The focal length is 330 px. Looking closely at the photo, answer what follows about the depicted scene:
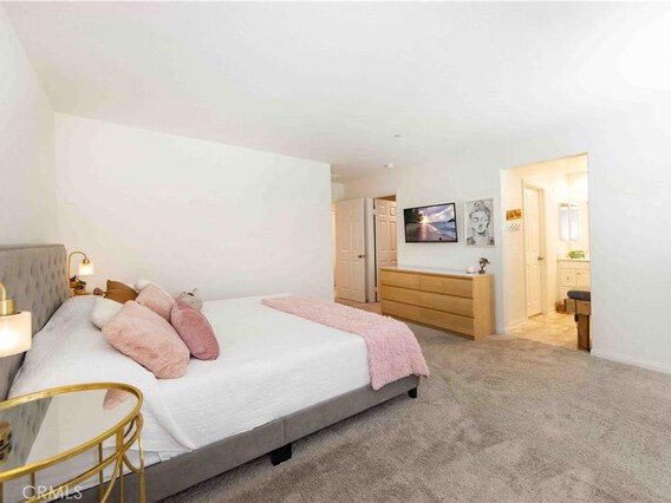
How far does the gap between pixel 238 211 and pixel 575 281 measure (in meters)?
5.12

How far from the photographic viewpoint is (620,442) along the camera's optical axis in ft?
6.13

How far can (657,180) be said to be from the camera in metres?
2.81

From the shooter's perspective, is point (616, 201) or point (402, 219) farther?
point (402, 219)

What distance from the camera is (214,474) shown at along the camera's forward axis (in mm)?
1625

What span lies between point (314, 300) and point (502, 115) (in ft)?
8.43

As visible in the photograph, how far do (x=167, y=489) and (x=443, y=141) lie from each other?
13.0 ft

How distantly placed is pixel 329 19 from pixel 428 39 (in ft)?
1.97

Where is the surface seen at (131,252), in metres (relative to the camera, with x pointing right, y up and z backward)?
(-2.09, 0.00, -3.48)

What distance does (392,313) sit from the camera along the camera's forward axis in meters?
5.04

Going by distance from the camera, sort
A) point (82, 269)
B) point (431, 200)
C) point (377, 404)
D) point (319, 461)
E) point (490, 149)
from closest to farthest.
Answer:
point (319, 461) → point (377, 404) → point (82, 269) → point (490, 149) → point (431, 200)

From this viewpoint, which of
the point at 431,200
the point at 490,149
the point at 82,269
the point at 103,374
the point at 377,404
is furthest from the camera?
the point at 431,200

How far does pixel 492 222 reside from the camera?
4.12 metres

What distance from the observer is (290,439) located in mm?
1841

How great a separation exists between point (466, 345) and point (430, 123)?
2.46 metres

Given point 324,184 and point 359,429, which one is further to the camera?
point 324,184

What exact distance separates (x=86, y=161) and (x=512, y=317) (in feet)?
16.6

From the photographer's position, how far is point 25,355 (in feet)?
5.12

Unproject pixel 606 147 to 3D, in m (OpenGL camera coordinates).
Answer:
(2.65, 1.02, -3.10)

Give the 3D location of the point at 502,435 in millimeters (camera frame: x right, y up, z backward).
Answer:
(1038, -1136, -1992)

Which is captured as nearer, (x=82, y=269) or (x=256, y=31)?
(x=256, y=31)

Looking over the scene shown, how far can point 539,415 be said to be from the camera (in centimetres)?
219

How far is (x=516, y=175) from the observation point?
423 cm
